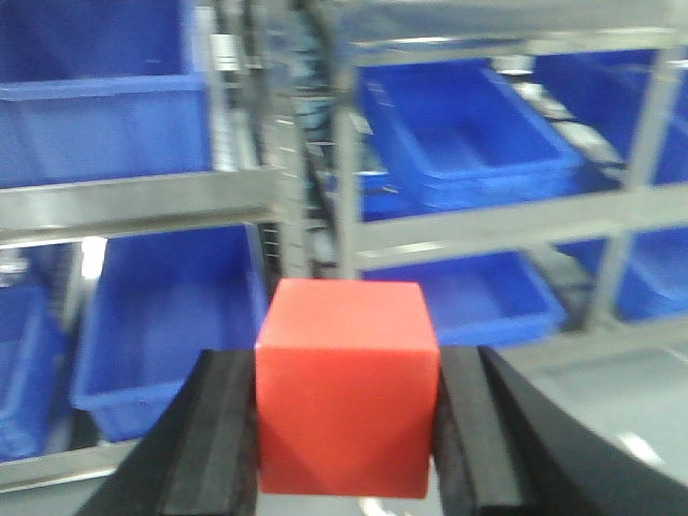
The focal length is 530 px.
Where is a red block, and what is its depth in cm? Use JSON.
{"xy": [347, 381], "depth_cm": 9.9}
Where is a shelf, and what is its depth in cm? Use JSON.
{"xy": [161, 200], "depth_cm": 79.2}
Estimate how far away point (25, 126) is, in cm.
74.5
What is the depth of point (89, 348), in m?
1.039
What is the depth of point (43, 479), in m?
1.086
